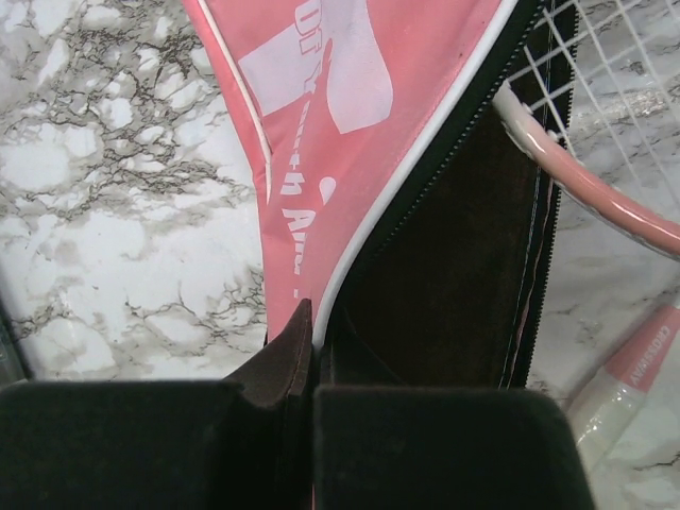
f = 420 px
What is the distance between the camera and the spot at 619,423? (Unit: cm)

Close to 21.3 centimeters.

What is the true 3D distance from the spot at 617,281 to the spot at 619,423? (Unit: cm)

About 7.4 centimeters apart.

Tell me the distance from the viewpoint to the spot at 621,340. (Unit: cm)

Maybe 22.6 centimeters.

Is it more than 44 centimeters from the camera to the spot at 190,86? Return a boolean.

false

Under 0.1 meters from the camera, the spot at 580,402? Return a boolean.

false

